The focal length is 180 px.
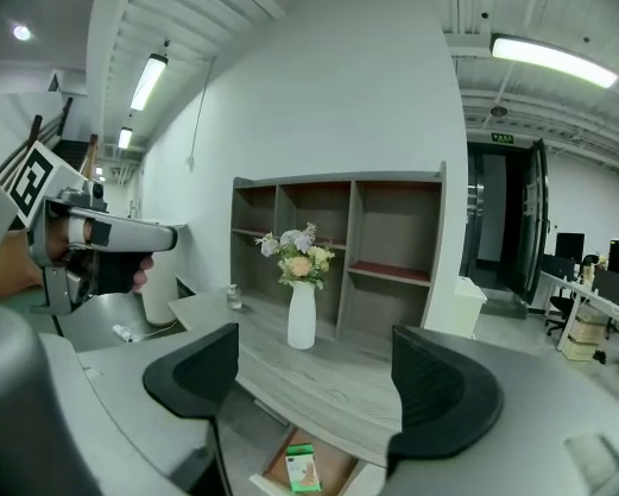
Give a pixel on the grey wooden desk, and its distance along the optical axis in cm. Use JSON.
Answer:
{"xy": [329, 388], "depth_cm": 38.5}

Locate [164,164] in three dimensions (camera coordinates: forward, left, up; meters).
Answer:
(1.902, 1.978, 1.110)

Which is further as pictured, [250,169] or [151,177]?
[151,177]

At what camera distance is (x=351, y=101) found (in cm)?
58.2

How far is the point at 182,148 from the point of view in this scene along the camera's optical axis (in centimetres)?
153.2

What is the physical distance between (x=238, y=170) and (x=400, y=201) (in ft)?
3.030

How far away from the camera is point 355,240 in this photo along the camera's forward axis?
56.7cm

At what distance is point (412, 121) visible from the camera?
47.8 centimetres

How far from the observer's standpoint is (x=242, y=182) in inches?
33.30

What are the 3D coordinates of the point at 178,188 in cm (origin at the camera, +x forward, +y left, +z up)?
(158.0, 137.4, 61.1)

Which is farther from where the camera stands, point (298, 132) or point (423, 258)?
point (298, 132)

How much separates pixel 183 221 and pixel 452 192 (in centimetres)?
198.9

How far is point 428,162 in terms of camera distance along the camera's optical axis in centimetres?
47.7

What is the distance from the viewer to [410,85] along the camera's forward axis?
0.452 meters

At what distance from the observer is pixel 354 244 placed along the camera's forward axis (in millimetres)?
560

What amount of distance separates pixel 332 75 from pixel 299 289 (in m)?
0.908

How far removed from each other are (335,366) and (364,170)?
0.649 metres

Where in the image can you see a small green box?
(302, 470)

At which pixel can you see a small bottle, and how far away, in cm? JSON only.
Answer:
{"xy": [235, 297], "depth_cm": 74.3}

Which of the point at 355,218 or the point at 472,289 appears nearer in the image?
the point at 355,218
